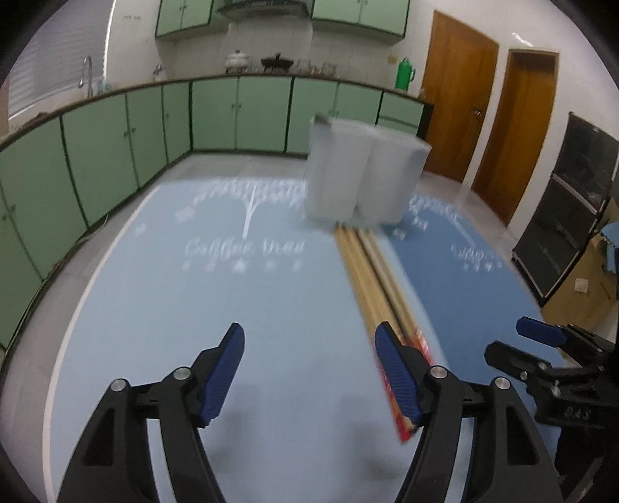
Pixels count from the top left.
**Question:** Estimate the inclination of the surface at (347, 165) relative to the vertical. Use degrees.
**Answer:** about 3°

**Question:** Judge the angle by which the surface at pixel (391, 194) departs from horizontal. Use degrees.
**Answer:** about 87°

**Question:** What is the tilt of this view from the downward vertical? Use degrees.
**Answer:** about 50°

